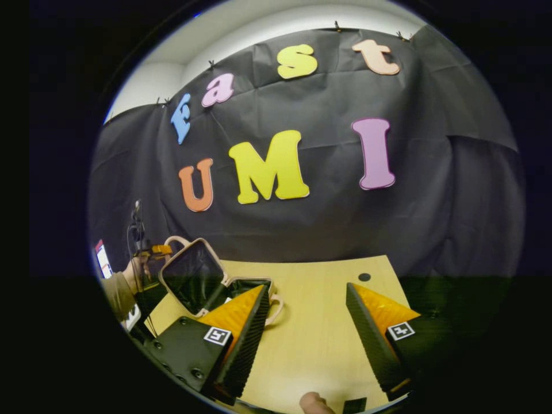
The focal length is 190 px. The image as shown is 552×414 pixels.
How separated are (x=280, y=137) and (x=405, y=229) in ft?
2.402

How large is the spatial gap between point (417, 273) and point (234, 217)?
105.9 centimetres

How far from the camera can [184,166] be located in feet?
3.091

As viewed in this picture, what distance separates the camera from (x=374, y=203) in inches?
28.65

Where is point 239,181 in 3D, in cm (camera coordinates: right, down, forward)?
(-16.9, -13.2, 85.5)

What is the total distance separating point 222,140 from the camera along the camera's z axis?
2.724 ft

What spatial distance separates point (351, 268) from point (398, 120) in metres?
0.783

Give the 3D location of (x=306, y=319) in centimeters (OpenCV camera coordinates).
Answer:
(9.1, 43.6, 53.2)

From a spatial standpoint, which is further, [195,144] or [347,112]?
[195,144]

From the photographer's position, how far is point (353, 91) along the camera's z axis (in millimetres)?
605

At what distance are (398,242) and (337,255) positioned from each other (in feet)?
1.022

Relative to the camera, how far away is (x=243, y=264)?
95.7 centimetres

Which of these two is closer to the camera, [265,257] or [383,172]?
[383,172]

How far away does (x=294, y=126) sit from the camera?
2.342 feet

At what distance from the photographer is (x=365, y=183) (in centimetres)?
70.1

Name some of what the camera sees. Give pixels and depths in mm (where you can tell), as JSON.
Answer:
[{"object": "wooden table", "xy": [317, 336], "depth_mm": 450}, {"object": "beige suitcase lid", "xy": [193, 275]}, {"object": "screen", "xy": [102, 259]}]

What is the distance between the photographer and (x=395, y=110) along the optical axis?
0.584m

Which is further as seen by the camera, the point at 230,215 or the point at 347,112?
the point at 230,215
